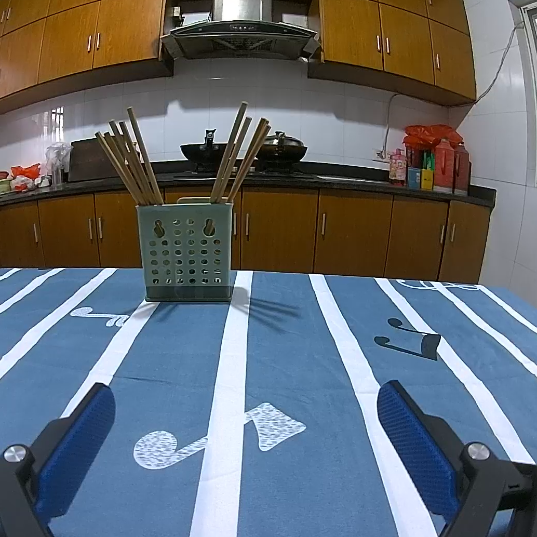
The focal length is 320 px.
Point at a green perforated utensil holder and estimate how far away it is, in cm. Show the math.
Pixel: (186, 236)
Endpoints: (141, 249), (230, 249)
Apparent size = 230 - 141 = 89 px
Actual size ≈ 12.9 cm
Depth = focal length · actual size / apparent size = 320 · 12.9 / 89 = 46.4 cm
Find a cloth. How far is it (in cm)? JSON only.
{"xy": [246, 480], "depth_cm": 19.5}
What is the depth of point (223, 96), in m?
1.789
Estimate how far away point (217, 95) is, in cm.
178.4
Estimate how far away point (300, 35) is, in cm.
128.4
